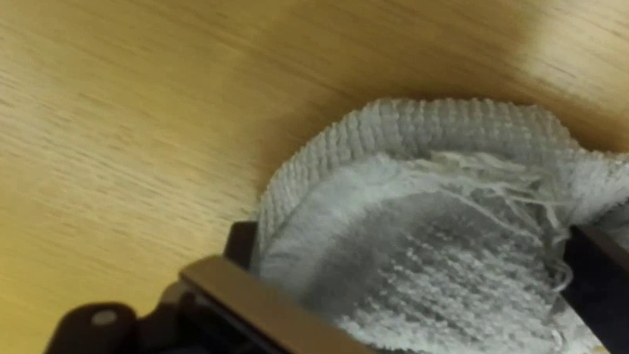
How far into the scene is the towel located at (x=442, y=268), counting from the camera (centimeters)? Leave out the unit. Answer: 16.3
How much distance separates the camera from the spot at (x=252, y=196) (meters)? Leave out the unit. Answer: 0.238
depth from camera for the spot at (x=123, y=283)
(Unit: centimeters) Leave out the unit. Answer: 27.5
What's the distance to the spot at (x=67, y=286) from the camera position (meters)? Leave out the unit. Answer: 0.280
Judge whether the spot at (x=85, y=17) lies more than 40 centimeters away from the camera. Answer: no
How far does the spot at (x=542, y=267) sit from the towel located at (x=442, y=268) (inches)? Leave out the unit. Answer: 1.1
